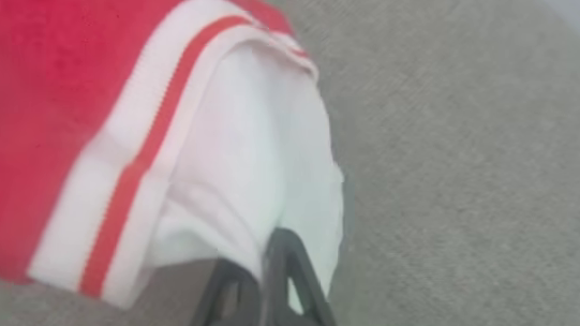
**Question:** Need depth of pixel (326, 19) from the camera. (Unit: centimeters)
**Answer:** 24.1

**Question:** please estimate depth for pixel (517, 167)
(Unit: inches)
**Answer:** 9.8

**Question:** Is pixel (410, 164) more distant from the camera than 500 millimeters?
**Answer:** no

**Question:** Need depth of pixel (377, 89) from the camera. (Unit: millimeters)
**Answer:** 239

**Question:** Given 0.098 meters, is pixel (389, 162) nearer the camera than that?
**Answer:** no

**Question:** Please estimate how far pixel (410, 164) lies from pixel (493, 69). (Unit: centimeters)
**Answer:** 7.0

